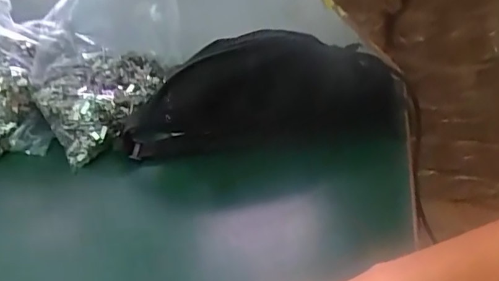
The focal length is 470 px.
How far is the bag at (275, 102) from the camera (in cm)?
49.4
